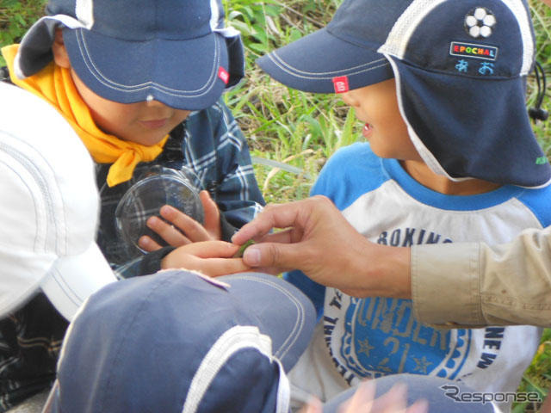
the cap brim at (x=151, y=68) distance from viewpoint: 46 inches
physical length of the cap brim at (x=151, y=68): 7 inches
